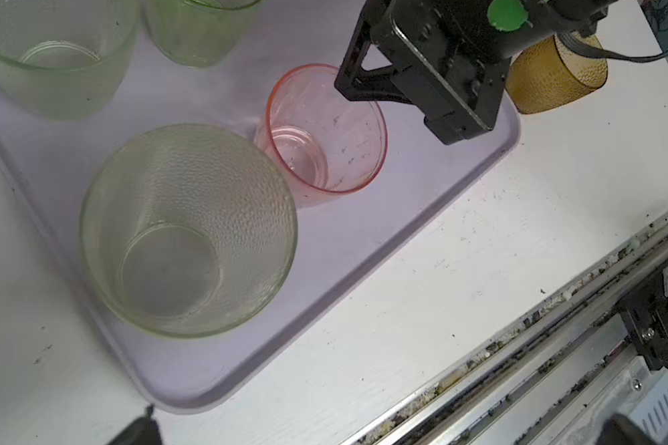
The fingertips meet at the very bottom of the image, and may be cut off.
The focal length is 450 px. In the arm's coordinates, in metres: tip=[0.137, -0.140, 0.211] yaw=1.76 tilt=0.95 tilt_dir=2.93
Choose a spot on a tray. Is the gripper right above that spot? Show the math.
Tray: at (186, 374)
Spot straight below the gripper: (208, 400)
Error right in the image ≈ -0.012 m
Error up in the image ≈ 0.012 m
Image right, in the arm's axes = (cos(yaw), sin(yaw)) = (cos(1.76), sin(1.76)) = (-0.188, 0.982)
Image up, in the arm's axes = (-sin(yaw), cos(yaw)) = (-0.982, -0.188)
Move = error right × image right + error up × image up = -0.012 × (-0.188, 0.982) + 0.012 × (-0.982, -0.188) = (-0.010, -0.014) m
Goal = tip + move = (0.137, -0.140) + (-0.010, -0.014) = (0.127, -0.154) m
Length of the move = √((-0.010)² + (-0.014)²) = 0.017 m
Lined up (within 0.02 m)? 0.017 < 0.02, so yes
